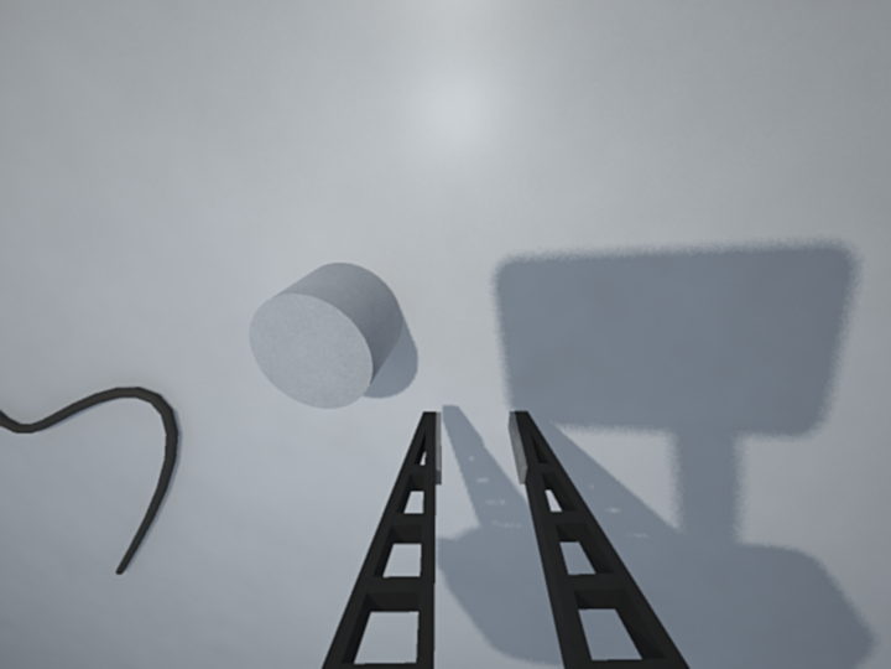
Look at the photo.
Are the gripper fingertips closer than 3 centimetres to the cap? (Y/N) N
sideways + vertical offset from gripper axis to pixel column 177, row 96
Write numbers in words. left eight centimetres, up eight centimetres
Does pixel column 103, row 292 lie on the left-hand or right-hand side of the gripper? left
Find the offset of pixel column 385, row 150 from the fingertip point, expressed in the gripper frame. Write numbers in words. left two centimetres, up seven centimetres, forward two centimetres
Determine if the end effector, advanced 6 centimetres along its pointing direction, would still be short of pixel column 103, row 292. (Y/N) N
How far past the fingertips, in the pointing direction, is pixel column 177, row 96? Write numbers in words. three centimetres
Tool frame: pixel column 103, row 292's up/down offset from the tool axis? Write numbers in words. up two centimetres
